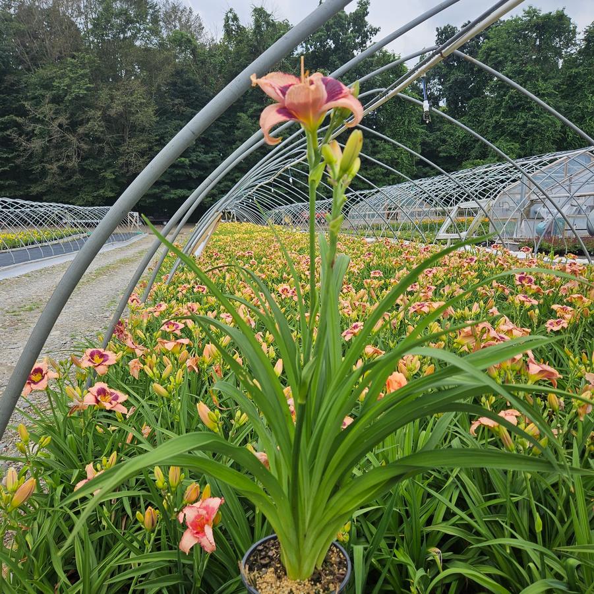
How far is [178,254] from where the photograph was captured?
790 mm

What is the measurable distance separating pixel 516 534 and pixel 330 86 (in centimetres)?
102

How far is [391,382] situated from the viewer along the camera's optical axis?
1.04 m

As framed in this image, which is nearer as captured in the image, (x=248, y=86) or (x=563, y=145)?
(x=248, y=86)

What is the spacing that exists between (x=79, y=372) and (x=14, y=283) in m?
7.12

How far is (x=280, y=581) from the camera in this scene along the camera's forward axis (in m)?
0.89

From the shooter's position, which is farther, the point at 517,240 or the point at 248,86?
the point at 517,240

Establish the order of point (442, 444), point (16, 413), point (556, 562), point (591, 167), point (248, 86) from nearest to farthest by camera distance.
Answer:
point (556, 562)
point (248, 86)
point (442, 444)
point (16, 413)
point (591, 167)

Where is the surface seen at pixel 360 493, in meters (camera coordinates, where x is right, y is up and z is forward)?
(0.12, -0.37, 0.82)

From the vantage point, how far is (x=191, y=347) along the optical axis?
8.00 feet

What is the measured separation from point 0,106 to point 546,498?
37472mm

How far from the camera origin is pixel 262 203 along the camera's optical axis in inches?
900

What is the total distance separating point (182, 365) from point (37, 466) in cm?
56

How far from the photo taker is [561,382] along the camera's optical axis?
5.96ft

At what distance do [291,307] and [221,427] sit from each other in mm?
1527

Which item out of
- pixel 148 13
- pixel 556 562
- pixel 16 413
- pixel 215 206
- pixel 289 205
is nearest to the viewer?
pixel 556 562

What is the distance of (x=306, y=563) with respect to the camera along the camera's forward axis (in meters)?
0.89

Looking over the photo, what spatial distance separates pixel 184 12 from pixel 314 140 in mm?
44773

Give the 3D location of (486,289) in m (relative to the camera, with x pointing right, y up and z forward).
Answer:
(1.14, 0.04, 2.59)

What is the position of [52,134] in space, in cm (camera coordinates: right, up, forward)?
(-1580, 1048, 2795)

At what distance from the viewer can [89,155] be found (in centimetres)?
2931

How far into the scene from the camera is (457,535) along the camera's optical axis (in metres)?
1.09

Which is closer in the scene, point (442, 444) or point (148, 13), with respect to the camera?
point (442, 444)
